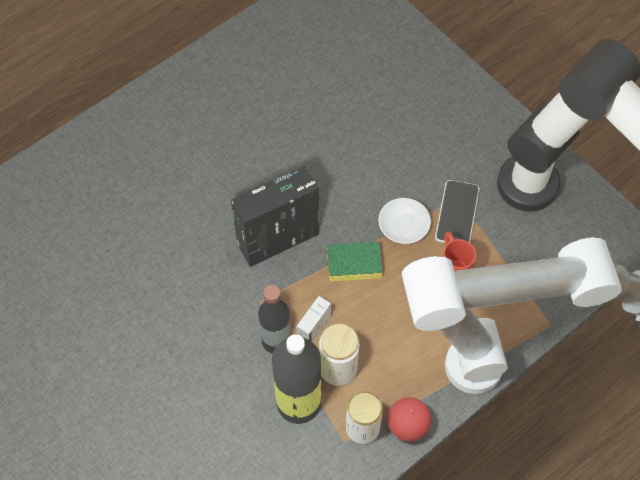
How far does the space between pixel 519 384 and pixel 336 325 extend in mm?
973

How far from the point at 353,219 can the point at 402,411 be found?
469 millimetres

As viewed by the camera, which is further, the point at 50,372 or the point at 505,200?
the point at 505,200

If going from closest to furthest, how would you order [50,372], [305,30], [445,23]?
[50,372]
[305,30]
[445,23]

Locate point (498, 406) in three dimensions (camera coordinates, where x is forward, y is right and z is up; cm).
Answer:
(282.6, 46.7, -43.5)

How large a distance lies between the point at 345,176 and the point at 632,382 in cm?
104.5

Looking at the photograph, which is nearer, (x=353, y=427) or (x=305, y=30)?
(x=353, y=427)

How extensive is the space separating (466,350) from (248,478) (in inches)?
19.09

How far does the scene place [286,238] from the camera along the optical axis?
2.243 metres

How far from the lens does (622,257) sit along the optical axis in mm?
2280

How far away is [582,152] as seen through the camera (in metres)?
3.187

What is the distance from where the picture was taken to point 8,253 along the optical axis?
7.502ft

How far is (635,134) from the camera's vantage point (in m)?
1.917

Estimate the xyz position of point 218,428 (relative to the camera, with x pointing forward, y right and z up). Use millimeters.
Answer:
(2109, -198, -368)

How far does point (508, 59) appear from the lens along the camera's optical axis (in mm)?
3343

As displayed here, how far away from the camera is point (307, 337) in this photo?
7.032 feet

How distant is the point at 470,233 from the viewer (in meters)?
2.298
